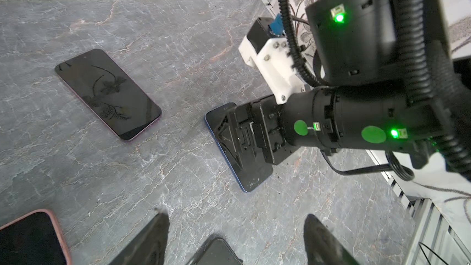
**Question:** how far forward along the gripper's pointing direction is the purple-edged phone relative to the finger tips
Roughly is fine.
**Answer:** It's 20 cm.

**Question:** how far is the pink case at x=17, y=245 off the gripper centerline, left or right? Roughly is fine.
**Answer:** Estimate: 22 cm to the left.

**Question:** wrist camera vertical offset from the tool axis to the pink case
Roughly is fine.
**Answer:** About 10 cm down.

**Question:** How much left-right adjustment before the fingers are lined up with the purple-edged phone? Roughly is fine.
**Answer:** Should be 19 cm to the left.

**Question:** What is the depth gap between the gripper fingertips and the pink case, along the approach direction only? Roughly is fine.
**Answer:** That'd be 5 cm.

